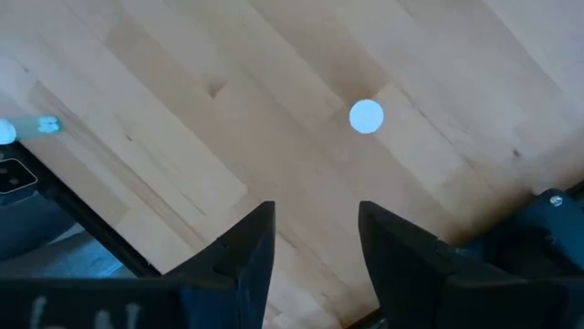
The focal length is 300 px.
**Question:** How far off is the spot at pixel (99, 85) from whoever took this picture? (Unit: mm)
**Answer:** It's roughly 336 mm from the lens.

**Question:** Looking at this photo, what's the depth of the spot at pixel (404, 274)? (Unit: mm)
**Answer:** Somewhere near 77 mm.

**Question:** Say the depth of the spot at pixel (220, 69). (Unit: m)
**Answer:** 0.304 m, roughly.

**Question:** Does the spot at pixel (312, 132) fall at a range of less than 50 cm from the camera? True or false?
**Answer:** true

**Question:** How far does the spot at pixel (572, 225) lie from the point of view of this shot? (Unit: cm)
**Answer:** The spot at pixel (572, 225) sits about 25.7 cm away.

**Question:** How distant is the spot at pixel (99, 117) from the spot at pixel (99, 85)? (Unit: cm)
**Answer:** Straight line: 3.8 cm.

